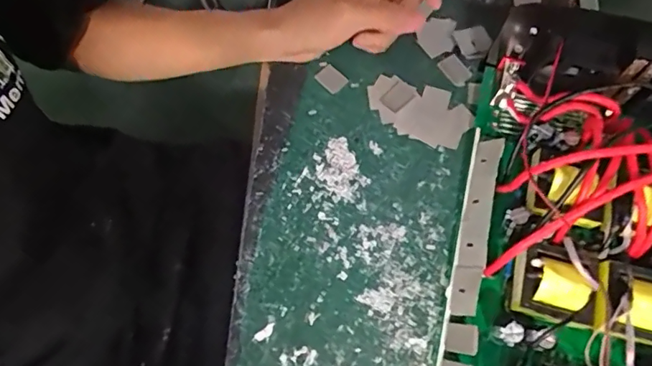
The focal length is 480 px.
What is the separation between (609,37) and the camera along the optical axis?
0.318m

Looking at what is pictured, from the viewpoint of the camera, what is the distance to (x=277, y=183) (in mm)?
369

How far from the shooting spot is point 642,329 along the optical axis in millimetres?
293

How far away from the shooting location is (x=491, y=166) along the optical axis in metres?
0.343

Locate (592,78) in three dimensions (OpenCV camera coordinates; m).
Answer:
(0.194, -0.076, 0.350)

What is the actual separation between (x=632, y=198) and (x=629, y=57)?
98 millimetres

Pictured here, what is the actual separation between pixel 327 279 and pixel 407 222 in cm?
7.2

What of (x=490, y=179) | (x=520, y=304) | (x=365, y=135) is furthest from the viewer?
(x=365, y=135)

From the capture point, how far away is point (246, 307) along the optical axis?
339mm

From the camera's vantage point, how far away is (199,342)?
1.766 ft

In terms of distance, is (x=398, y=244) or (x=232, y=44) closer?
(x=398, y=244)

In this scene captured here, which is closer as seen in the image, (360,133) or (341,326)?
(341,326)

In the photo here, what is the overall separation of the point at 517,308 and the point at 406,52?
8.60 inches

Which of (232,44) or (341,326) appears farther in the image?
(232,44)

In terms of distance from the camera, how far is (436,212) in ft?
1.172

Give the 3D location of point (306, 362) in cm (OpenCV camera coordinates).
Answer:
(-1.3, 12.1, 32.4)

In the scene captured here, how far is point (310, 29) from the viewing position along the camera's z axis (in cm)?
35.0

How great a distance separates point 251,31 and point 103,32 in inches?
5.29

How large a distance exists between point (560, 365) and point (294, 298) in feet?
0.587

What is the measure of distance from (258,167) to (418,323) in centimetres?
16.5

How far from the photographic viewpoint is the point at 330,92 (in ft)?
1.291

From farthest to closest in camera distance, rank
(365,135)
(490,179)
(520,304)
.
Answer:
(365,135), (490,179), (520,304)

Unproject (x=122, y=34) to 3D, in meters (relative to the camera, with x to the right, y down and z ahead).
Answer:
(-0.172, -0.126, 0.406)
